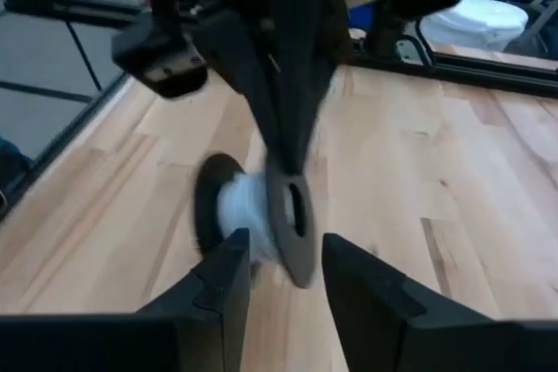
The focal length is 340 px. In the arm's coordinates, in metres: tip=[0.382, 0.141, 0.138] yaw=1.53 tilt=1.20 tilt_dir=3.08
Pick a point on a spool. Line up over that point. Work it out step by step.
Spool: at (253, 218)
Going straight down, the gripper lands: below the image
Offset right in the image ~ -0.011 m
Offset up in the image ~ 0.027 m
Image right, in the arm's axes = (cos(yaw), sin(yaw)) = (cos(1.53), sin(1.53)) = (0.041, 0.999)
Image up, in the arm's axes = (-sin(yaw), cos(yaw)) = (-0.999, 0.041)
Move = offset right * image right + offset up * image up = -0.011 * (0.041, 0.999) + 0.027 * (-0.999, 0.041) = (-0.027, -0.010) m
New position = tip + move = (0.382, 0.141) + (-0.027, -0.010) = (0.355, 0.131) m
Length of the move = sqrt((-0.027)**2 + (-0.010)**2) = 0.029 m
Lined up to begin with (within 0.02 m)? 0.029 >= 0.02, so no
